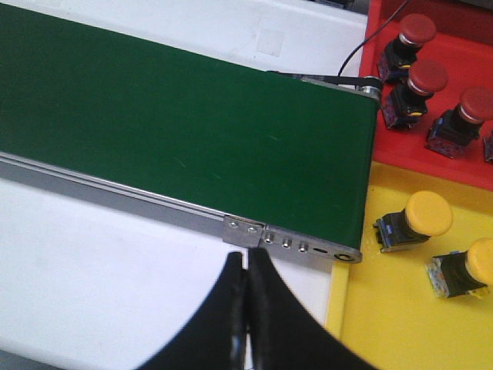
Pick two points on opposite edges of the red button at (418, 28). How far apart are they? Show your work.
True size ~ 3.5 cm
Endpoints: (400, 28), (435, 28)
Size in pixels = 435 - 400 = 35 px
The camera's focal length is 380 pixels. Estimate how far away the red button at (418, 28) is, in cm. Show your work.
Depth = focal length * true size / size in pixels = 380 * 3.5 / 35 = 38.0 cm
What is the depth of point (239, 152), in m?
0.325
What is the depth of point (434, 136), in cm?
40.4
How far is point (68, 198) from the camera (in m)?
0.369
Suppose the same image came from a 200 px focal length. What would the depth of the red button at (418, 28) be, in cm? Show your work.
Depth = focal length * true size / size in pixels = 200 * 3.5 / 35 = 20.0 cm
